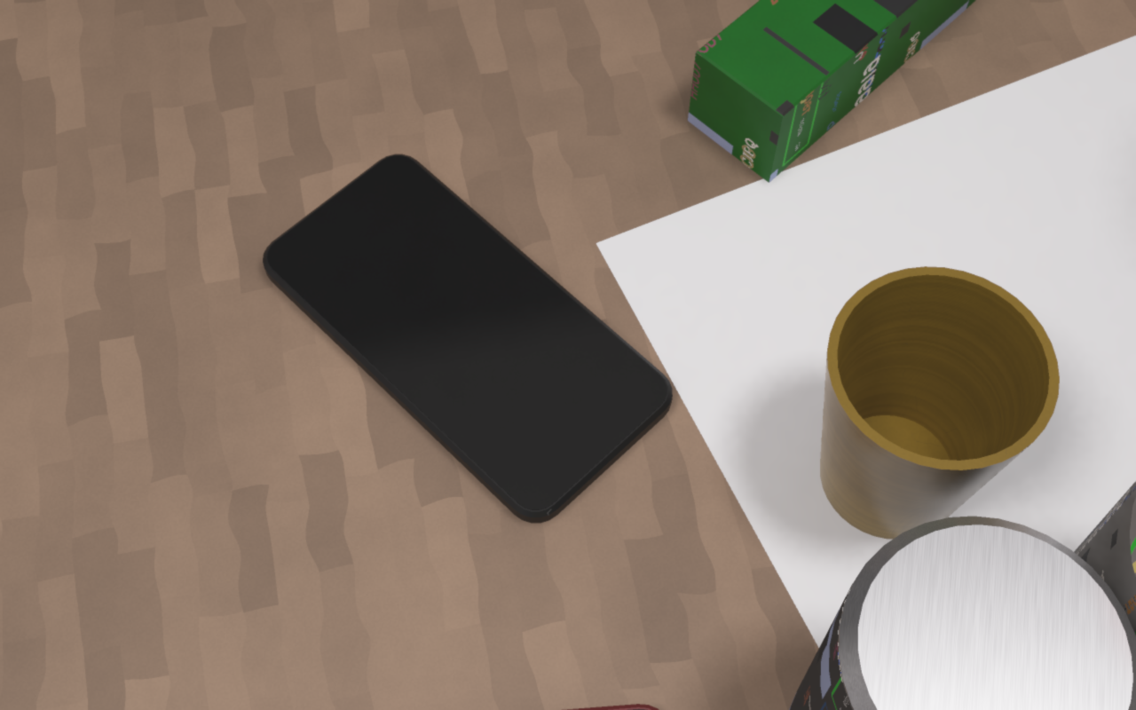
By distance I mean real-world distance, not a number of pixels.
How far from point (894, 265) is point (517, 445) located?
158mm

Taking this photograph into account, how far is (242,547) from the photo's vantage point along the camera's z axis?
0.48 m

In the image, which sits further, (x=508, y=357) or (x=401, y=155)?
(x=401, y=155)

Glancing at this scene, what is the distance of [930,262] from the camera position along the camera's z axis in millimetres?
528

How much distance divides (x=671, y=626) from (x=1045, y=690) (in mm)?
146

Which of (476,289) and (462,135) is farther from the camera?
(462,135)

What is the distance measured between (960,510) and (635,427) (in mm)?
113

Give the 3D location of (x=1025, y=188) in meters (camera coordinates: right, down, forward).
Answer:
(0.175, -0.064, 0.544)

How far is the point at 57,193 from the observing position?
544 millimetres

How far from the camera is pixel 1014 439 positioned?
424 millimetres

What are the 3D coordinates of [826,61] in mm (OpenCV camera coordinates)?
(94, -107, 520)

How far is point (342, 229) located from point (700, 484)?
0.16m

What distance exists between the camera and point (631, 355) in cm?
50.1

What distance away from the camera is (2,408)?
0.50 metres

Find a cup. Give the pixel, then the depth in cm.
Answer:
[929, 396], 47.8 cm

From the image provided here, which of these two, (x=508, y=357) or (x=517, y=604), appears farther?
(x=508, y=357)

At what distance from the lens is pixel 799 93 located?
1.682 ft

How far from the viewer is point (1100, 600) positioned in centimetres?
35.1
